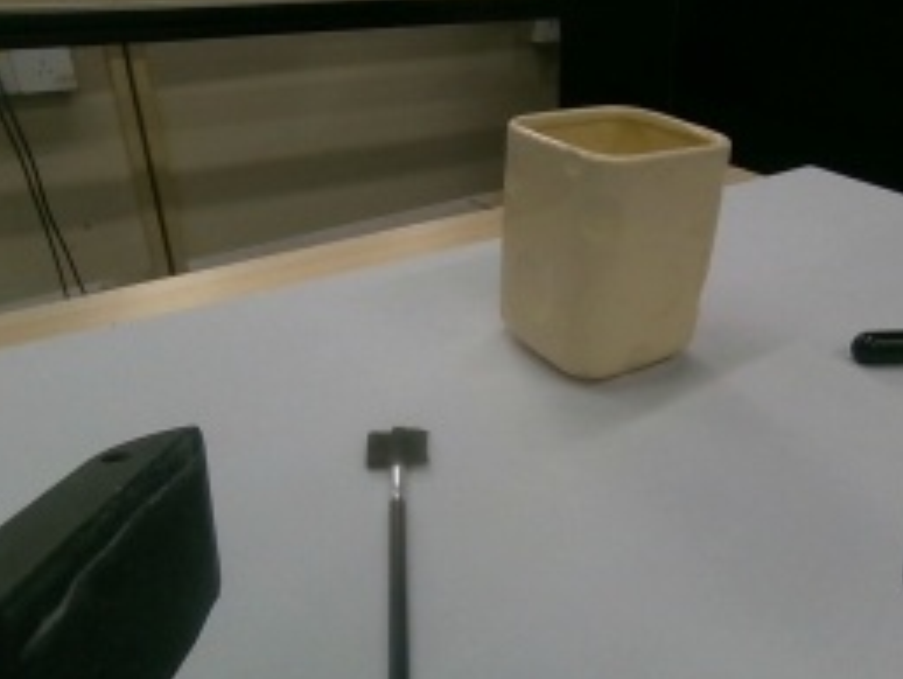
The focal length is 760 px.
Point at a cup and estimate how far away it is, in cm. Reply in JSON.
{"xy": [614, 190], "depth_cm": 30.7}
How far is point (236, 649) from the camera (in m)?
0.233
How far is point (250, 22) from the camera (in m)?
1.000
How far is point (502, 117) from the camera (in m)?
1.850
